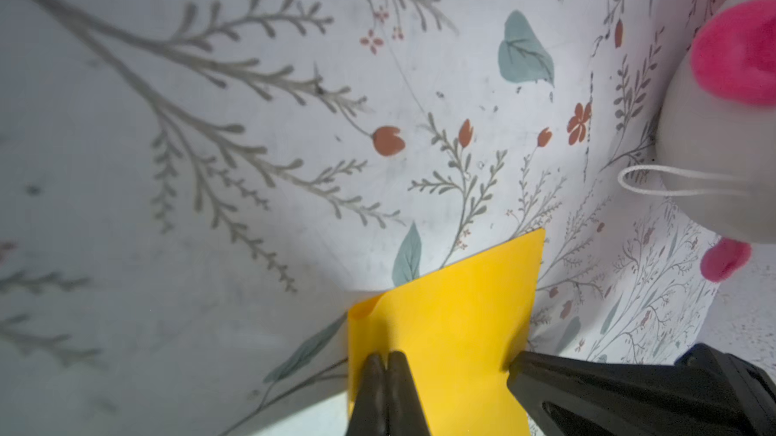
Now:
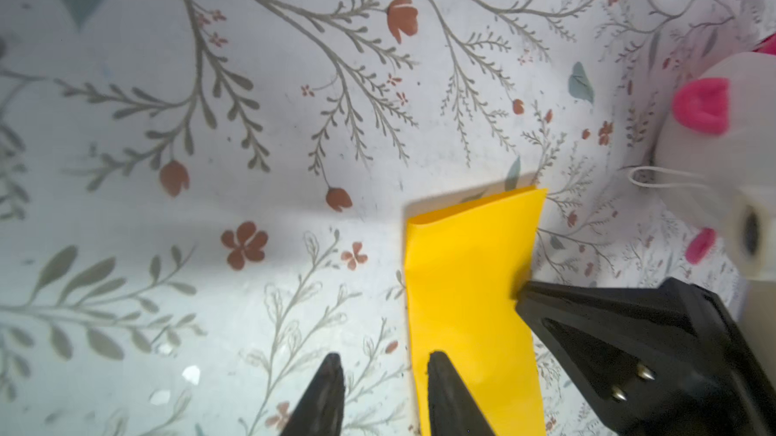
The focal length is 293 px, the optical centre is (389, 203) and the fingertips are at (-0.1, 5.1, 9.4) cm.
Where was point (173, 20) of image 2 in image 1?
out of view
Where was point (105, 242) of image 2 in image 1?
out of view
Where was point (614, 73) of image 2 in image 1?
[589, 16]
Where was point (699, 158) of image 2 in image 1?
[739, 147]
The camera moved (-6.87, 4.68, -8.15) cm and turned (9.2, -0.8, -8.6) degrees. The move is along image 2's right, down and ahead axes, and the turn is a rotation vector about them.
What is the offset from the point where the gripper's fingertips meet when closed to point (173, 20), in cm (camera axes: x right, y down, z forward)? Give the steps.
Match in image 1: out of view, so can't triangulate
Depth ≈ 8.7 cm
Right of the camera ≈ -6.4 cm
Down from the camera ≈ -5.1 cm
Offset = (right, down, depth) − fingertips = (-6.4, -5.1, 8.7) − (-0.1, 5.1, 9.4) = (-6.3, -10.2, -0.7) cm
Between the fingers? no
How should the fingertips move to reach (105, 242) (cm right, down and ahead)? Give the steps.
Match in image 1: out of view, so can't triangulate
Depth ≈ 9.0 cm
Right of the camera = (x − centre x) × depth / focal length = (105 − 389) × 9.0 / 293 = -8.7 cm
Down from the camera = (y − centre y) × depth / focal length = (242 − 203) × 9.0 / 293 = 1.2 cm
Offset = (right, down, depth) − fingertips = (-8.7, 1.2, 9.0) − (-0.1, 5.1, 9.4) = (-8.6, -3.9, -0.4) cm
Between the fingers? no
